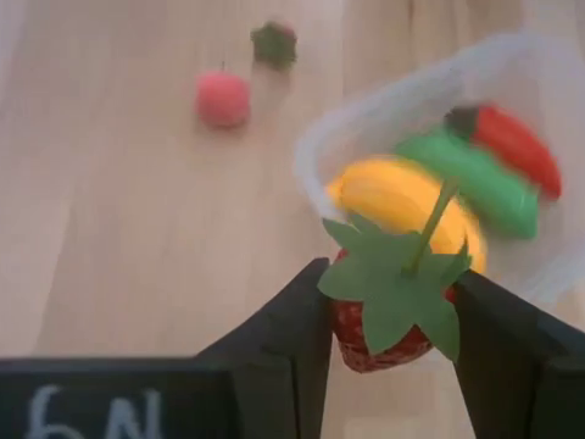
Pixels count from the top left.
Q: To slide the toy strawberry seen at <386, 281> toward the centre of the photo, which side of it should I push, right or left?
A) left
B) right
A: B)
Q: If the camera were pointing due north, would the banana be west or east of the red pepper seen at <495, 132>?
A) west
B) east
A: A)
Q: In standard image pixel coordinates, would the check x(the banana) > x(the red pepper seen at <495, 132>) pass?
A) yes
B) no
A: B)
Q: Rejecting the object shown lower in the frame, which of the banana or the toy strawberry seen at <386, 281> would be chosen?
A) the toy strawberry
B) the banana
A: B)
